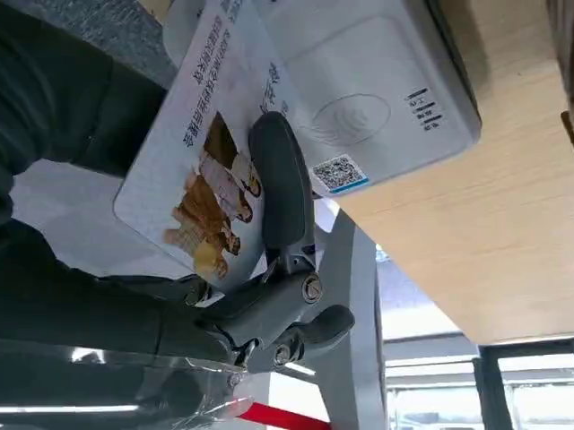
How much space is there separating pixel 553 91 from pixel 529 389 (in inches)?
144.60

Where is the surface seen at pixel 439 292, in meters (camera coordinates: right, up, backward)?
(0.155, -0.079, -0.396)

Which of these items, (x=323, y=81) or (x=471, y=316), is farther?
(x=471, y=316)

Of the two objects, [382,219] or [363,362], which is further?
[363,362]

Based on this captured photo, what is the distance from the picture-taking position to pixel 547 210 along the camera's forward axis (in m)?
0.259

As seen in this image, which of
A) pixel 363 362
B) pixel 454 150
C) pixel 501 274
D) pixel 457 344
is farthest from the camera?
pixel 457 344

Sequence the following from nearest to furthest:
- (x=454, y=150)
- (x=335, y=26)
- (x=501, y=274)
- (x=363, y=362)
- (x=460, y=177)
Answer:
(x=335, y=26)
(x=454, y=150)
(x=460, y=177)
(x=501, y=274)
(x=363, y=362)

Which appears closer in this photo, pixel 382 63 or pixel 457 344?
pixel 382 63

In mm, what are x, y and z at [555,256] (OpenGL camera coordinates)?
(222, -35, -319)

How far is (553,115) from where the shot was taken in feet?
0.620

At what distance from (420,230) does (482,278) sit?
0.394 ft

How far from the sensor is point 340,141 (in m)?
0.171

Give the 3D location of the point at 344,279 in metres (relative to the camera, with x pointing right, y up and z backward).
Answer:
(0.193, -0.214, -1.294)

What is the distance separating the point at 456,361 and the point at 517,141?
341.0 centimetres

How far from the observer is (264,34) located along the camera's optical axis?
13.0 centimetres

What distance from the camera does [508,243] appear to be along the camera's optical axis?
30.2 cm

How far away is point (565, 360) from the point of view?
2992 millimetres

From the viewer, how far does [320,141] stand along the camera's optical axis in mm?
171

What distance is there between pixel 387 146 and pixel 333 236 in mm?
1257

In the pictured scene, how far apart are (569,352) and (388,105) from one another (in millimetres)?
3609

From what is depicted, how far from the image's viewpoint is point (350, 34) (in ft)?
0.426

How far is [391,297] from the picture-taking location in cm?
246.4
